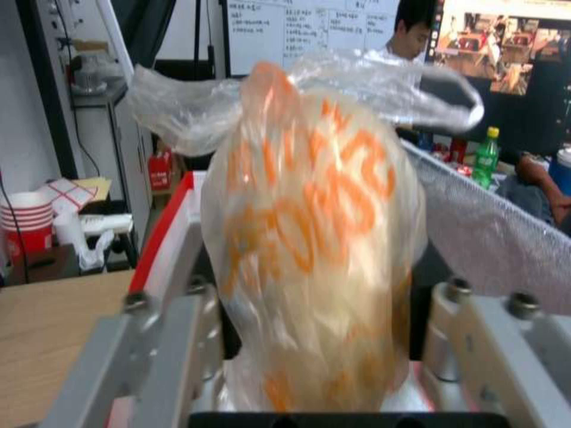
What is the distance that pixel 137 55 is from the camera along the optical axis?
3.109 feet

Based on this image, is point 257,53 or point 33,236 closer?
point 33,236

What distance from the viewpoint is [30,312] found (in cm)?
51.3

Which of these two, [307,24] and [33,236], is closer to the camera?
[33,236]

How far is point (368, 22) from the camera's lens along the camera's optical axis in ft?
7.921

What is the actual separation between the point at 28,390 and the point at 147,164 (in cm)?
208.9

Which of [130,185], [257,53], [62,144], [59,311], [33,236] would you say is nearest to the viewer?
[59,311]

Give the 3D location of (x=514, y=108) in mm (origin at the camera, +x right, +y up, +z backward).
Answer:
(772, 278, -963)

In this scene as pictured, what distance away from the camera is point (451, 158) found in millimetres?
1063

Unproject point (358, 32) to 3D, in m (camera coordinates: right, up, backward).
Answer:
(0.609, 1.175, -2.419)

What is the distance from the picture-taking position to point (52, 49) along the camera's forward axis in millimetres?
1015

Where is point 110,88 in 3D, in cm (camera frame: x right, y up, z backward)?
(-91.9, 51.1, -149.9)

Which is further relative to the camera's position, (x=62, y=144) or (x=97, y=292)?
(x=62, y=144)

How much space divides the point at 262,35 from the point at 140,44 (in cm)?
143.0

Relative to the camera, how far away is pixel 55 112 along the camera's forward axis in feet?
3.349

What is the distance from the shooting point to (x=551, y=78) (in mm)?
917

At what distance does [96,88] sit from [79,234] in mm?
789

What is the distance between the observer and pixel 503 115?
0.976m

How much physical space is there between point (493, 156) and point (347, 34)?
5.887ft

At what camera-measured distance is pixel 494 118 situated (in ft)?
3.230

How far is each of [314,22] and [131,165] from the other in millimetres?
1584

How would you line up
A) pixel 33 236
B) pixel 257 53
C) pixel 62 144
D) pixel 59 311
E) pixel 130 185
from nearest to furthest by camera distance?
pixel 59 311
pixel 33 236
pixel 62 144
pixel 130 185
pixel 257 53

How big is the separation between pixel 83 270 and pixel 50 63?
0.561 metres
